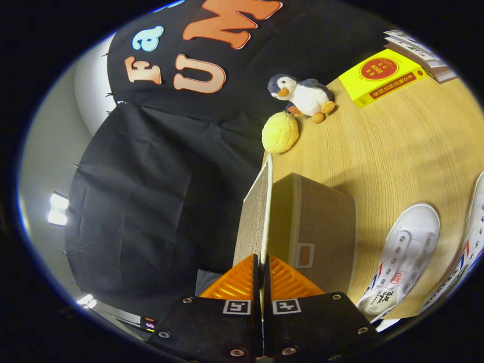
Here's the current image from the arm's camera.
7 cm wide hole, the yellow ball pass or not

No

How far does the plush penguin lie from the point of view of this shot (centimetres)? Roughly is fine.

42

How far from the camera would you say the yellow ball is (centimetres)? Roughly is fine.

54

